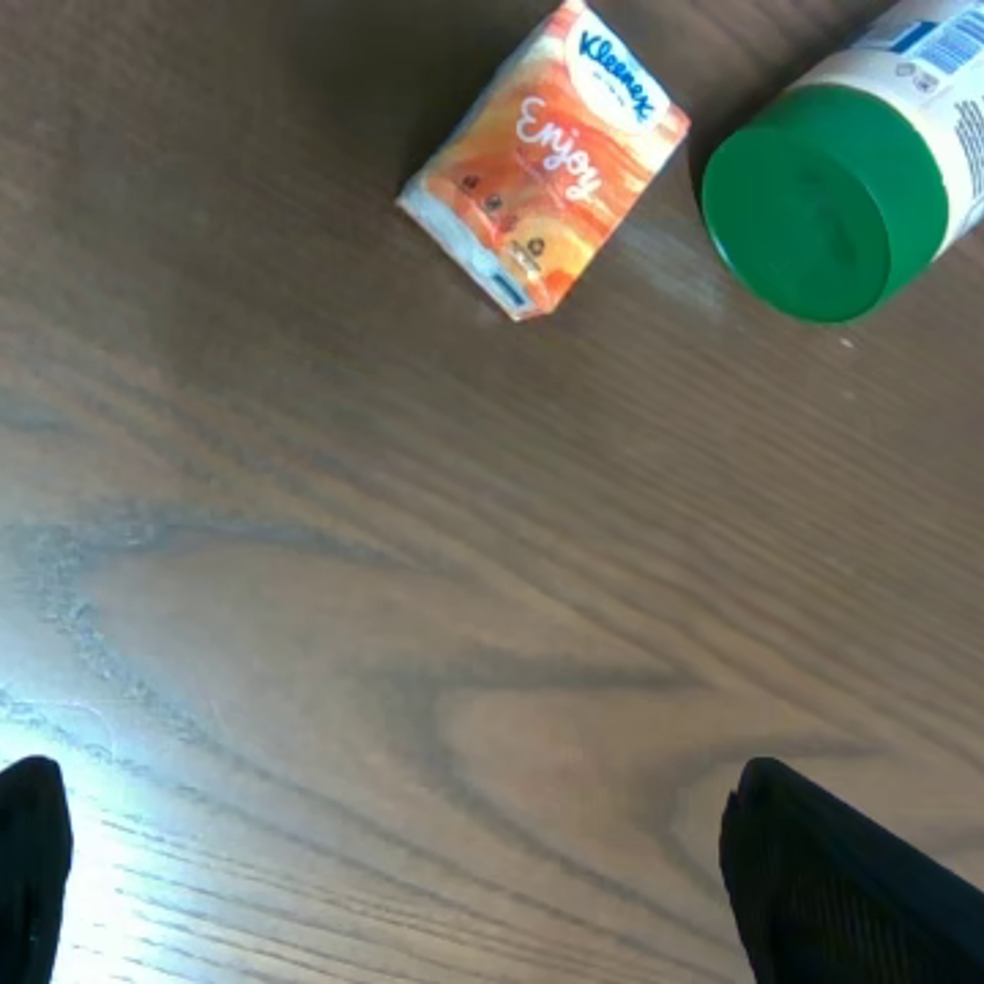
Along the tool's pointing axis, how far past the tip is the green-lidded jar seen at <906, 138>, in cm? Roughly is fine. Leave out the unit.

18

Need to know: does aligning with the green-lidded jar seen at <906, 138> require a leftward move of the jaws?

no

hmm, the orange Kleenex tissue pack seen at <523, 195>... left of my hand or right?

right

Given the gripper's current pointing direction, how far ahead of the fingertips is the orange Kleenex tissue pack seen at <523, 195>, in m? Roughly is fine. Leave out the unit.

0.18

